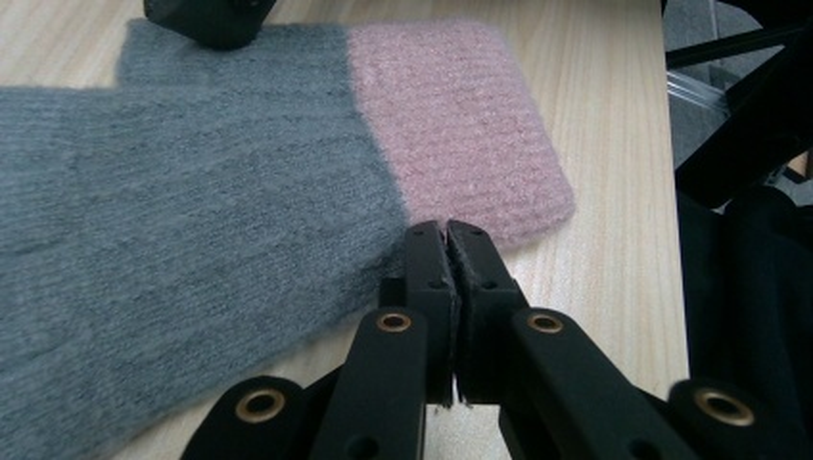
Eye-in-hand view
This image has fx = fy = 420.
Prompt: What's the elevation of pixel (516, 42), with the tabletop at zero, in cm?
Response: ~0.0 cm.

